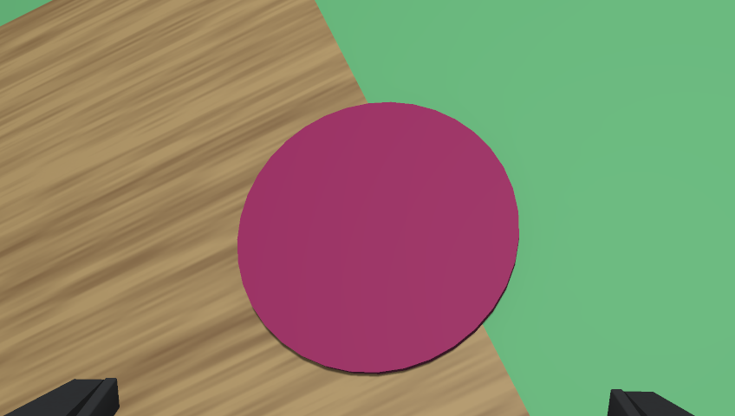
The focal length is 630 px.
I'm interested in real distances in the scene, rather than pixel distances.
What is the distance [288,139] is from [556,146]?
9.2cm

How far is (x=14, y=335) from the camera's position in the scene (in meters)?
0.218

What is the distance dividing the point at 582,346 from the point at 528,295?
2.1 centimetres

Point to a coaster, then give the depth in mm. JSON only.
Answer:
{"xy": [378, 237], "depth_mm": 200}

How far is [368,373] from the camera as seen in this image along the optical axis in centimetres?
18.8

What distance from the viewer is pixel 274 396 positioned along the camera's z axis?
192mm

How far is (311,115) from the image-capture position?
22.7cm

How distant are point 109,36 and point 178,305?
12.5 cm

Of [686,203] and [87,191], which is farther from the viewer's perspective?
[87,191]

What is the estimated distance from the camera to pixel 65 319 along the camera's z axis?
216 millimetres

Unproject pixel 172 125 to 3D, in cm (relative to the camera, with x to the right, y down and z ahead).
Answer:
(-7.4, -3.1, 23.8)

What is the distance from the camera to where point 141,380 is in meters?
0.202

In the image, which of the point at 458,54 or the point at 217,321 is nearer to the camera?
the point at 217,321

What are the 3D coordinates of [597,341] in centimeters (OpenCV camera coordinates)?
(6.6, 3.8, 18.0)

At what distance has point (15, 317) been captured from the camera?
22.1 cm

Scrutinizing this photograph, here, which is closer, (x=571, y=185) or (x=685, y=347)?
(x=685, y=347)

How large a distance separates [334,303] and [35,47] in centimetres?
18.1

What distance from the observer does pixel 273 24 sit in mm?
247
